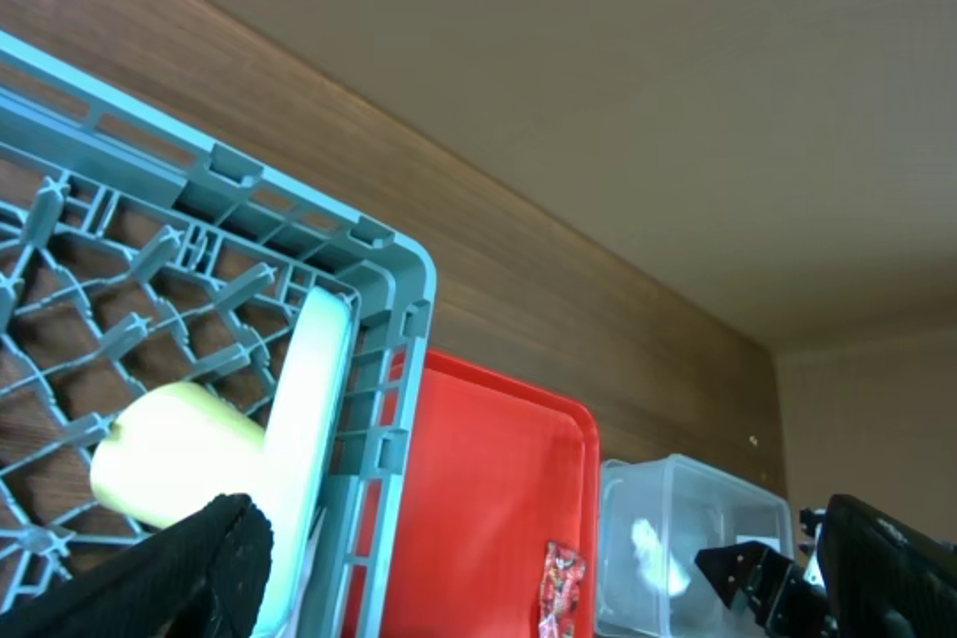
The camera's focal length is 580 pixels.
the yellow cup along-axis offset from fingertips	6.5 inches
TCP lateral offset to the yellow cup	7.4 inches left
